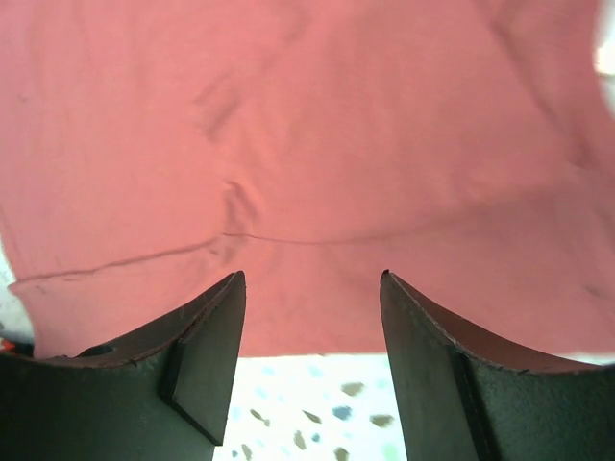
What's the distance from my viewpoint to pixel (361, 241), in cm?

24.6 cm.

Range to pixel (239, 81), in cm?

25.7 cm.

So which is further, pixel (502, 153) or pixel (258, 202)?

Pixel (258, 202).

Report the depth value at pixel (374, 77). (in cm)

21.5 cm.

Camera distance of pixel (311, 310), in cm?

28.0 cm.

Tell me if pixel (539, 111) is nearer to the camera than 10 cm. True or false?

False.

